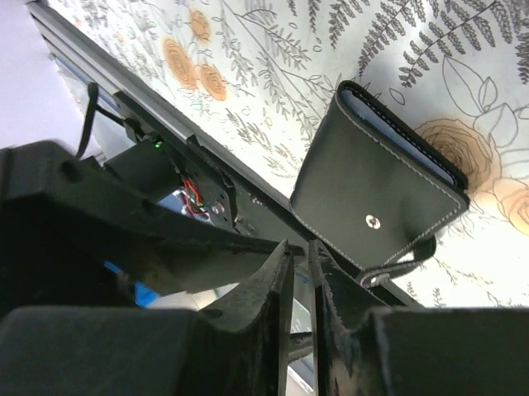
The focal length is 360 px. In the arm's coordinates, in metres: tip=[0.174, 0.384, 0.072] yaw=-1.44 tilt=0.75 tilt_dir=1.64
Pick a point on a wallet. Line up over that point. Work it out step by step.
Wallet: pixel (378, 194)
Where the gripper would land: (371, 183)
Offset right in the picture ≈ 0.004 m
Offset up in the picture ≈ -0.006 m
Picture right, in the arm's axes = (cos(yaw), sin(yaw)) = (cos(-1.44), sin(-1.44)) = (0.130, -0.991)
Picture up, in the arm's axes = (-sin(yaw), cos(yaw)) = (0.991, 0.130)
Move = offset right × picture right + offset up × picture up = 0.004 × (0.130, -0.991) + (-0.006) × (0.991, 0.130) = (-0.005, -0.005) m
Goal = tip + move = (0.174, 0.384) + (-0.005, -0.005) = (0.169, 0.379) m
Length of the move = √((-0.005)² + (-0.005)²) = 0.007 m
Lined up before the move (within 0.02 m)? 0.007 < 0.02, so yes
